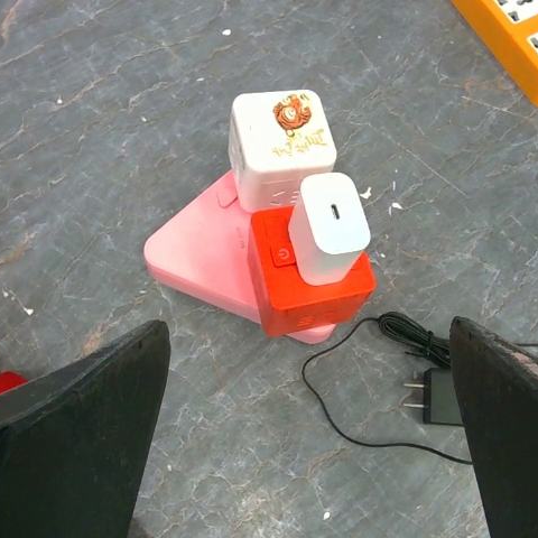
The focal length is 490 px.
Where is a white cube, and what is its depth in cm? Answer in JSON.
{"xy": [280, 137], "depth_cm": 28.9}
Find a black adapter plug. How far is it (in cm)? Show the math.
Location: (439, 408)
Edge pixels: (424, 374), (436, 424)
Apparent size = √((436 − 424)² + (424 − 374)²) = 51 px
Real size ≈ 3.2 cm
Distance = focal length × real size / apparent size = 490 × 3.2 / 51 = 30.7 cm
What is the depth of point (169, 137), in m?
0.399
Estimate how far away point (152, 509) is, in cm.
30.9
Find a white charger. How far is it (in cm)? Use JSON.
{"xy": [331, 235], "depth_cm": 22.3}
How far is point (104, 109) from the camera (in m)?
0.411
